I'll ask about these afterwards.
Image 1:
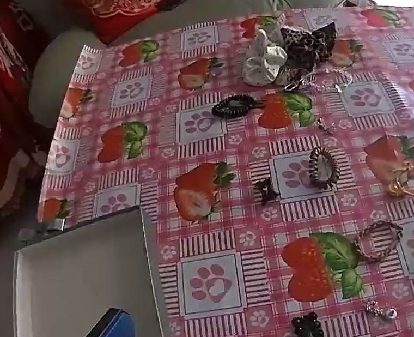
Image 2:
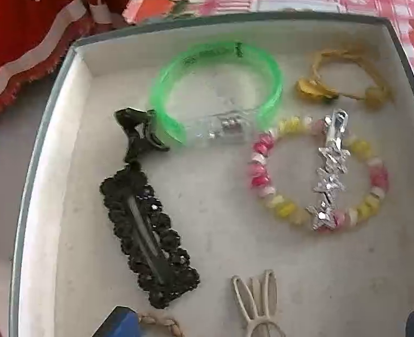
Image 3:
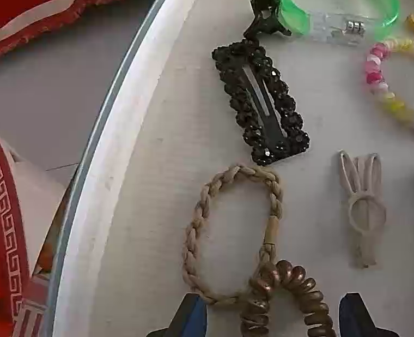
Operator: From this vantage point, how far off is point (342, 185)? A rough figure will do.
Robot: About 14 centimetres from the camera.
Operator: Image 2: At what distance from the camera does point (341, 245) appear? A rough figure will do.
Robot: Roughly 15 centimetres from the viewpoint.
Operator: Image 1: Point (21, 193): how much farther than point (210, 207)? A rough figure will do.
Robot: By about 69 centimetres.
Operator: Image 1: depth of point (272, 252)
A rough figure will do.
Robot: 37 centimetres.
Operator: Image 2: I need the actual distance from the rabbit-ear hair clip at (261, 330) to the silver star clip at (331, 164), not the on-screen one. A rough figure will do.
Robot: 9 centimetres
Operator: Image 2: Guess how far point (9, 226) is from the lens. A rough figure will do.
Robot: 85 centimetres or so.
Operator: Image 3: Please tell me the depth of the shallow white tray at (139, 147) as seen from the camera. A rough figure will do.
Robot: Estimated at 17 centimetres.
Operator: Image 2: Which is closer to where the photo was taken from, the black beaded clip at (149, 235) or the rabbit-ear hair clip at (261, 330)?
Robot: Going with the rabbit-ear hair clip.
